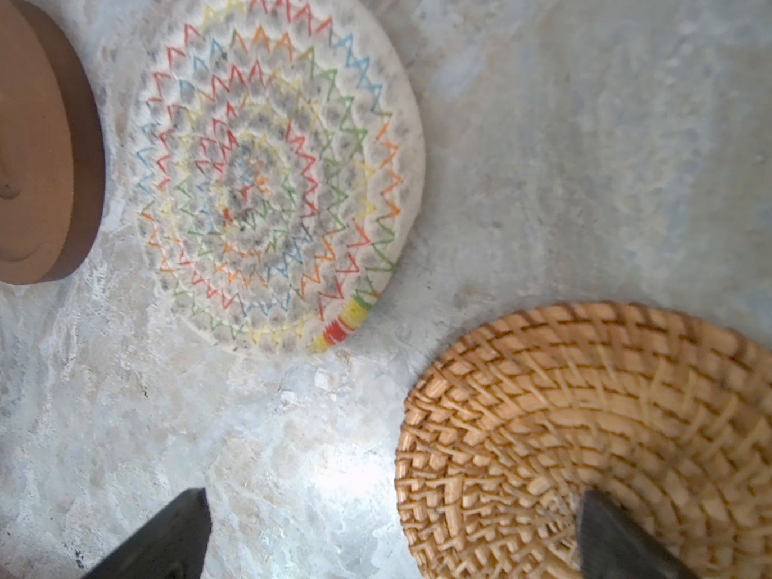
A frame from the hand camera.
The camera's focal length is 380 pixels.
For the fingers to point straight at the brown grooved disc at (633,400), how much horizontal and vertical travel is needed?
[a] left 5.9 centimeters, down 2.8 centimeters
[b] right 5.9 centimeters, up 2.8 centimeters
[c] left 5.9 centimeters, up 2.8 centimeters
[d] right 5.9 centimeters, down 2.8 centimeters
-> [b] right 5.9 centimeters, up 2.8 centimeters
How far ahead, along the approach direction, is the brown grooved disc at (633,400) from the gripper fingers?
-> 0.6 centimeters
